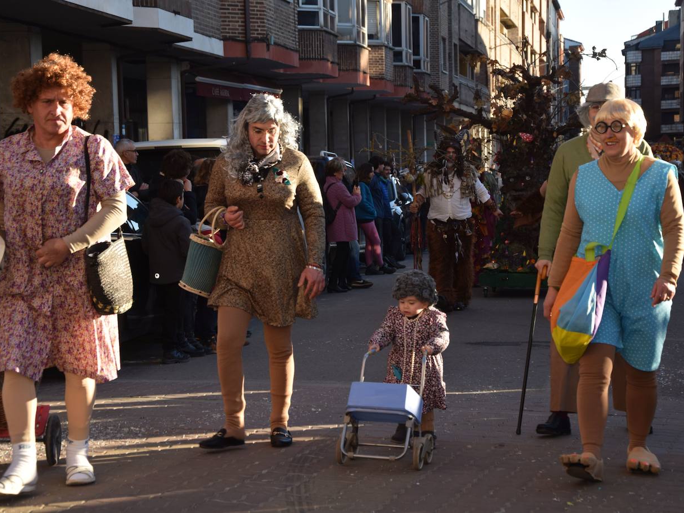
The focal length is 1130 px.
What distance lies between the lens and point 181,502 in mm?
5167

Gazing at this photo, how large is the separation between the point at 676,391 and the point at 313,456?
3.11 meters

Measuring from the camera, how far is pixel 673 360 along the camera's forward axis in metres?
9.23

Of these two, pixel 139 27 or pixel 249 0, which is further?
pixel 249 0

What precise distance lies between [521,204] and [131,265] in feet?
11.7

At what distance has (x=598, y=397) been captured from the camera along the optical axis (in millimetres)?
5316

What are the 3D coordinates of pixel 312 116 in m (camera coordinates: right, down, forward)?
(-0.96, -4.51, 36.44)

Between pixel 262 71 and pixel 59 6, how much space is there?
13023 millimetres

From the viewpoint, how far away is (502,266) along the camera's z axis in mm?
14797

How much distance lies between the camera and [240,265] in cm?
618

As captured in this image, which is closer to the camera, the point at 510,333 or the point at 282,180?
the point at 282,180

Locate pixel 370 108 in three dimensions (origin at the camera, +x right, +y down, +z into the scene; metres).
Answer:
(1.08, -5.68, 43.50)

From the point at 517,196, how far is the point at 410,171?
2516mm

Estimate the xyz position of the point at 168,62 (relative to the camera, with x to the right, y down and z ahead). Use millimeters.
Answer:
(-3657, -4088, 23811)

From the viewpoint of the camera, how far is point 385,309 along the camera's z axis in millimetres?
13561

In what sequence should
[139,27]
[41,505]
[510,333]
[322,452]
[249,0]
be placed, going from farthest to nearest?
1. [249,0]
2. [139,27]
3. [510,333]
4. [322,452]
5. [41,505]

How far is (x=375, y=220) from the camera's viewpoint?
64.2 feet

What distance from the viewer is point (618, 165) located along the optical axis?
5425mm

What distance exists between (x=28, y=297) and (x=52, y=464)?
3.41 ft

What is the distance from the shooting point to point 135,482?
18.3 ft

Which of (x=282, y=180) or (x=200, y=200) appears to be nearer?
(x=282, y=180)

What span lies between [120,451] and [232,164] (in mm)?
1704

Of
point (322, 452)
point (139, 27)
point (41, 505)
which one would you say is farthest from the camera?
point (139, 27)
